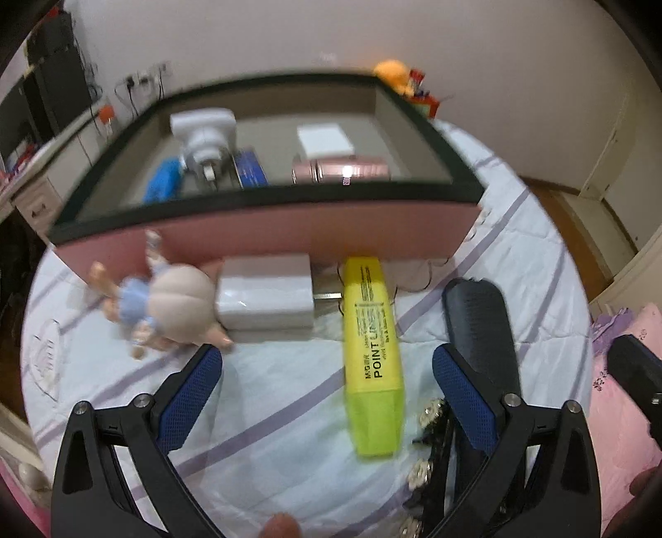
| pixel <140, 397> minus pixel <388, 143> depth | -16.6 centimetres |
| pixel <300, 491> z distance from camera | 8.3 centimetres |
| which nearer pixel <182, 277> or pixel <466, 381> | Pixel <466, 381> |
